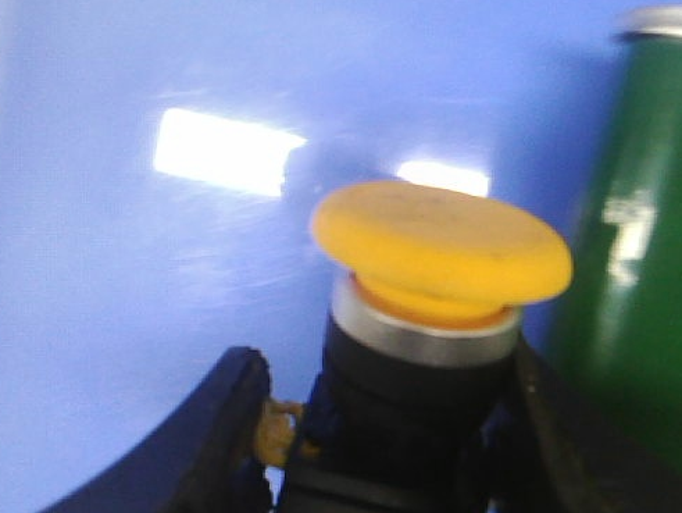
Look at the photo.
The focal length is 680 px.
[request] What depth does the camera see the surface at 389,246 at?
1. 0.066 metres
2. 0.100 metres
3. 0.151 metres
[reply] 2
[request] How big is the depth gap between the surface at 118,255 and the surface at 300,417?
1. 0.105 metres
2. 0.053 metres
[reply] 1
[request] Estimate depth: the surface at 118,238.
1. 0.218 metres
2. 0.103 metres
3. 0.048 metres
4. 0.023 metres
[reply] 1
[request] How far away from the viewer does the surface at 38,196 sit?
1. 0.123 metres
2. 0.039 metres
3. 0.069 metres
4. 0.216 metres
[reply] 4
